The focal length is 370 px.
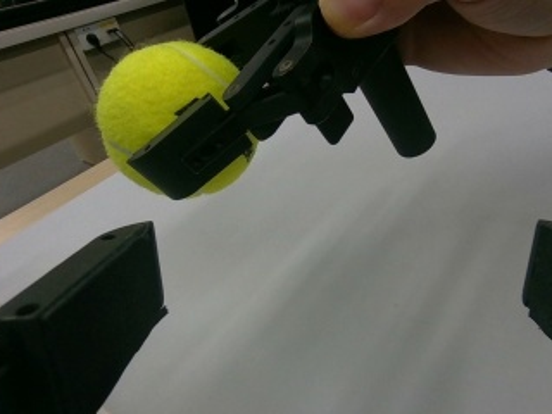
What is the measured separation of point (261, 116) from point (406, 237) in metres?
0.184

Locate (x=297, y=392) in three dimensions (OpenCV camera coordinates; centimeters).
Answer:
(1.2, 9.9, 19.8)

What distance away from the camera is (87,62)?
1.044m

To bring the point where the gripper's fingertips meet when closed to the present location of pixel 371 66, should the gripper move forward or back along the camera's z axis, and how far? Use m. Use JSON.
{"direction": "forward", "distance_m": 0.026}

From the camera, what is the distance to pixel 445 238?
26.3 cm

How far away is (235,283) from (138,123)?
6.08 inches

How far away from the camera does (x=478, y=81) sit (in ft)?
1.549

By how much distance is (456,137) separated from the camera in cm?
37.2

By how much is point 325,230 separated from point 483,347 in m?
0.139

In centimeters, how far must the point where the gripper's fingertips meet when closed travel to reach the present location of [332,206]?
21.1

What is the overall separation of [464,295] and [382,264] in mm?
57

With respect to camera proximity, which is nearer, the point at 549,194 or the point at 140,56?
the point at 140,56

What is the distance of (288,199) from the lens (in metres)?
0.341

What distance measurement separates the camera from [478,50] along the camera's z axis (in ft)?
0.542

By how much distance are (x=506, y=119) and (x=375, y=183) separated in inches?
7.09

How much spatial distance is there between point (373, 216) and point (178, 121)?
204 millimetres

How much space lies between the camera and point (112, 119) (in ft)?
0.486

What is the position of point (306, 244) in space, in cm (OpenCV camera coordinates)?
(2.4, 2.9, 28.9)

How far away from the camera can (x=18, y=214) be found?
0.471 metres

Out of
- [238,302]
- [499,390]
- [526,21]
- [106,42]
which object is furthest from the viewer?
[106,42]

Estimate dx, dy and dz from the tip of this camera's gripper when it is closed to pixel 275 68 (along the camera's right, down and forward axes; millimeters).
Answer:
(-21, -51, 10)

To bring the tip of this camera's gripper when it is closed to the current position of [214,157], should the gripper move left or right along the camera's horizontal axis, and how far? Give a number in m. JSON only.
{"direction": "left", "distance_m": 0.043}

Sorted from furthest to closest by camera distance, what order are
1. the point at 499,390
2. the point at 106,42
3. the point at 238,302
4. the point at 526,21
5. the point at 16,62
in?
the point at 106,42 > the point at 16,62 > the point at 238,302 > the point at 499,390 > the point at 526,21

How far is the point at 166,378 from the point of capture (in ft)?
0.728

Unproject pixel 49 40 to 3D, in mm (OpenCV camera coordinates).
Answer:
(-561, -415, 979)

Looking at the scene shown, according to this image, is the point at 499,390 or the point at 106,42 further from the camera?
the point at 106,42

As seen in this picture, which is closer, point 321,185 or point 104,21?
point 321,185
